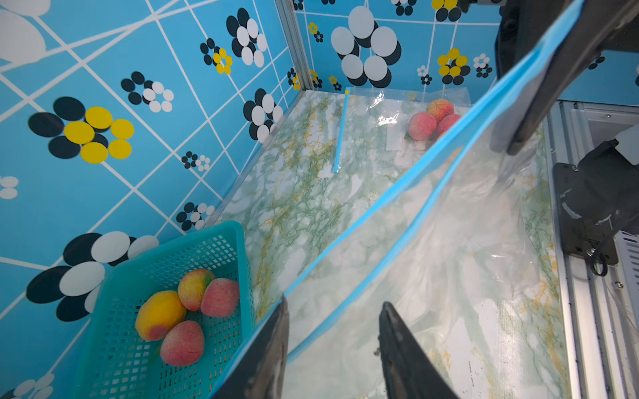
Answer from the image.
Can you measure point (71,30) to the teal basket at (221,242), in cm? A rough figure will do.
37 cm

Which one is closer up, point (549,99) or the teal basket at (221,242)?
point (549,99)

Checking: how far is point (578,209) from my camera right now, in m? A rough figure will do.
0.41 m

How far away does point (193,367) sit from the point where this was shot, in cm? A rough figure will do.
40 cm

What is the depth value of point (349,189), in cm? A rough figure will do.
56 cm

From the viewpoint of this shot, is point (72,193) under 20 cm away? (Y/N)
N

